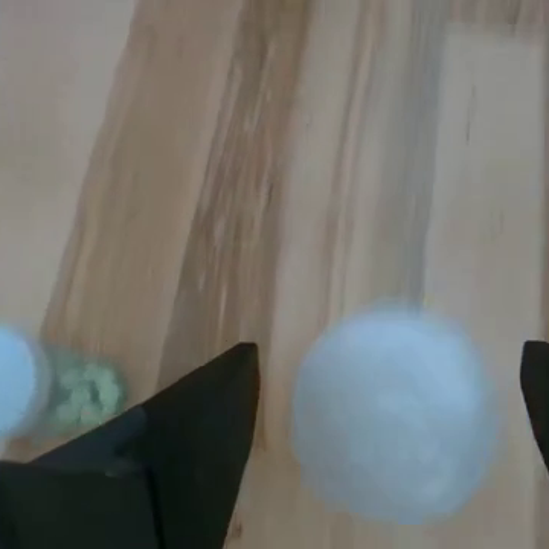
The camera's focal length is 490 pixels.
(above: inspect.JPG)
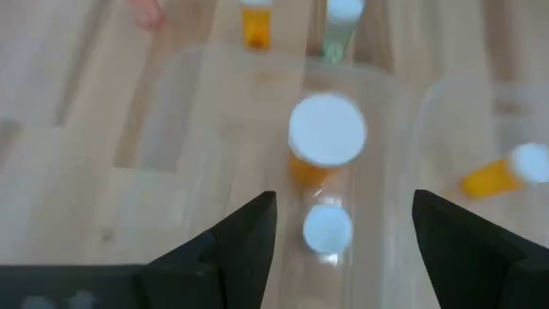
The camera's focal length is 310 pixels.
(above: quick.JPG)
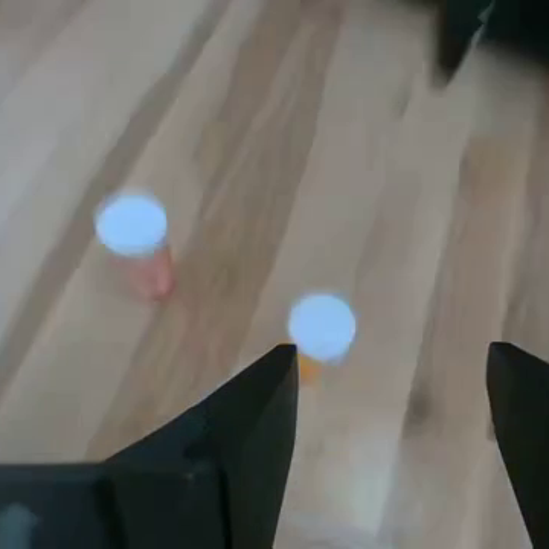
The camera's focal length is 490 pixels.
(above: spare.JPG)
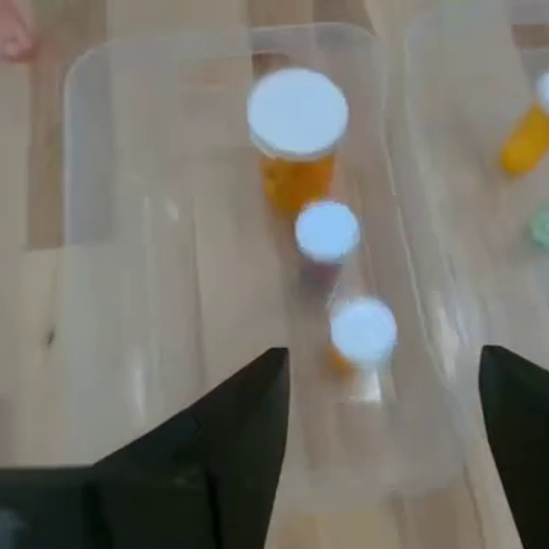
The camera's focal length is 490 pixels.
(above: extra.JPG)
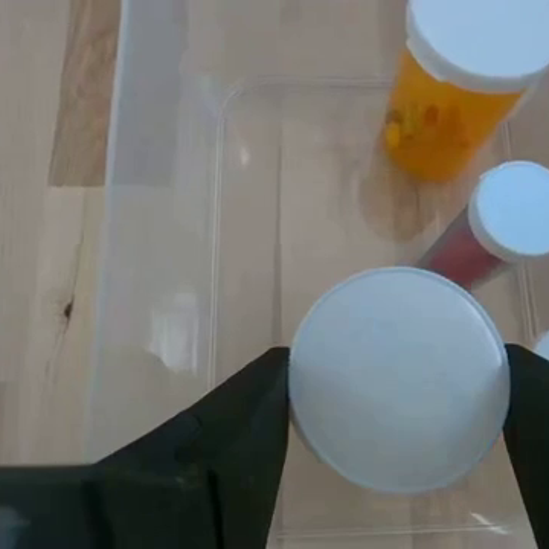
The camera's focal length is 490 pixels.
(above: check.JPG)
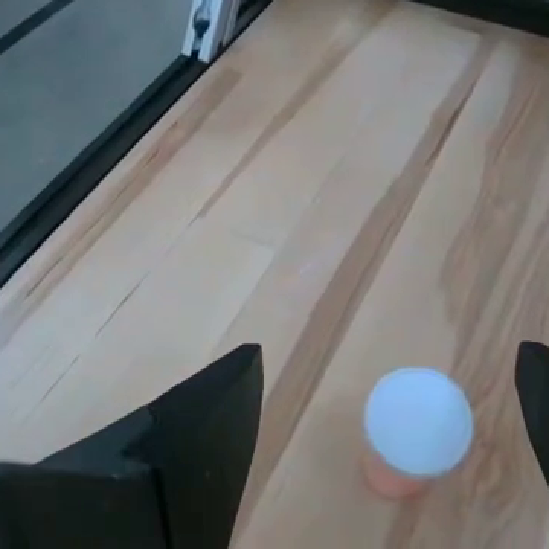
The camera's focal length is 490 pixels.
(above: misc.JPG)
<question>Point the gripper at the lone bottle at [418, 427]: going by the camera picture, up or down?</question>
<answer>Down</answer>
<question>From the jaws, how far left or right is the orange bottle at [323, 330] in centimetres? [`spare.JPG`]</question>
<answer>Left 1.2 cm</answer>
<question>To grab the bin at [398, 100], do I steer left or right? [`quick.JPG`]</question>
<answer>Right</answer>
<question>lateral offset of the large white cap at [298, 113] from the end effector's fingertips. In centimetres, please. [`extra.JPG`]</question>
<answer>Left 2.4 cm</answer>
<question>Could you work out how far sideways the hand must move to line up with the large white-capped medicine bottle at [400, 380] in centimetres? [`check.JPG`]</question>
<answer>Right 0.4 cm</answer>
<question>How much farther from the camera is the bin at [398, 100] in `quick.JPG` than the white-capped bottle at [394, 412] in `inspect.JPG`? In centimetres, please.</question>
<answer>16.6 cm</answer>
